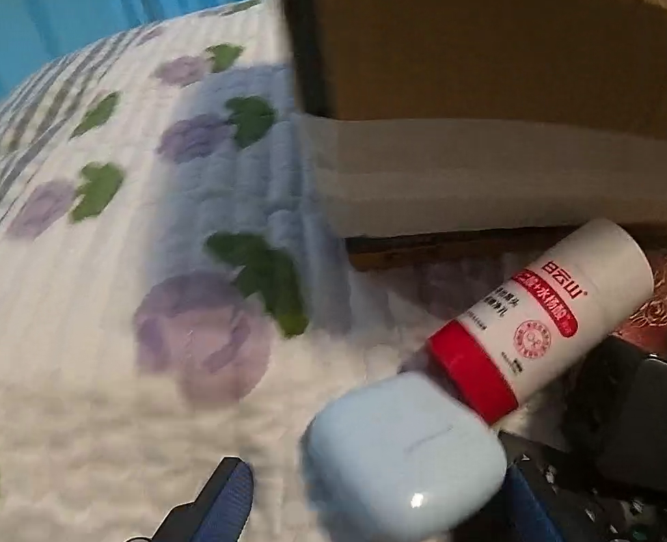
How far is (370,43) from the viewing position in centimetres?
8.2

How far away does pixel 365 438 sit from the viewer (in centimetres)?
10.2

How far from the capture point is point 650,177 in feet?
0.355

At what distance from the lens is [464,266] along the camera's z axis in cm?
15.7

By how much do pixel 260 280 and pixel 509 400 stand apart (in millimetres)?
89

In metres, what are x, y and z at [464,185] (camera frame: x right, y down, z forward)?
(0.037, -0.026, 0.117)

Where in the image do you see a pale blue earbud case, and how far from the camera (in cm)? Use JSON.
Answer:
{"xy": [403, 459], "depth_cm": 9.8}

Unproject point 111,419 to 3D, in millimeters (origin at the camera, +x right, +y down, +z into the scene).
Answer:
(-64, 38, 101)

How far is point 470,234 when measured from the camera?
13.9 centimetres

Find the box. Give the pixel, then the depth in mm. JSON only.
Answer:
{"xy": [529, 93], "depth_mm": 89}

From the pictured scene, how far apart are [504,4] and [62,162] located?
21.7cm

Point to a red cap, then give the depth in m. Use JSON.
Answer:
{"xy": [474, 373], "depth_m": 0.112}

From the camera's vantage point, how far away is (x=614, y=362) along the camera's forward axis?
10.3 centimetres

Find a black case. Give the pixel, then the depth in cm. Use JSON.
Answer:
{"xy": [663, 422], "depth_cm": 8.9}

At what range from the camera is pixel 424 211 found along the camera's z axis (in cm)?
12.6

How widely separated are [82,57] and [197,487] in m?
0.411

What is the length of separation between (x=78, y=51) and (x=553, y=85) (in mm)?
465

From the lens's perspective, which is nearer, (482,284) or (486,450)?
(486,450)

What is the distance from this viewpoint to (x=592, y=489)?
0.326 feet

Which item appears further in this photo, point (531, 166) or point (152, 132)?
point (152, 132)

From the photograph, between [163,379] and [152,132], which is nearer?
[163,379]
